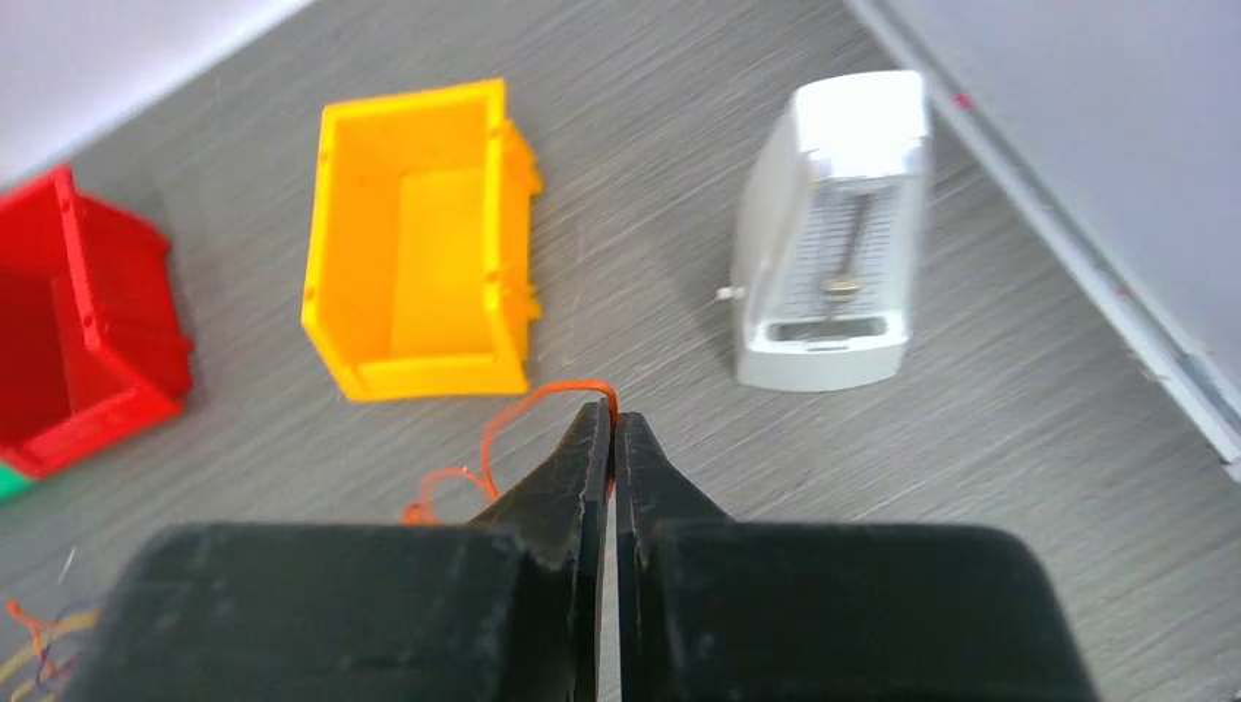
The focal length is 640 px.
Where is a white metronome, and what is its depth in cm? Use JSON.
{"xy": [833, 201], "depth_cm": 21.0}
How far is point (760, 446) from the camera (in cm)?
37.4
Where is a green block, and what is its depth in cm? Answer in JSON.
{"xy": [15, 481], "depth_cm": 43.4}
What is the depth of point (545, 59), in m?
0.461
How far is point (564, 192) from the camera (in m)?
0.434
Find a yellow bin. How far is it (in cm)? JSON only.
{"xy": [420, 306], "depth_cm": 43.5}
